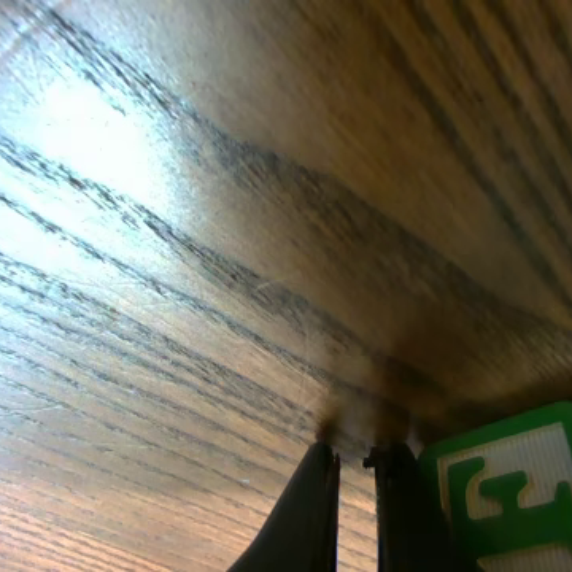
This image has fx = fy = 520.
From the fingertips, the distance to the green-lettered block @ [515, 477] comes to 0.030 m.
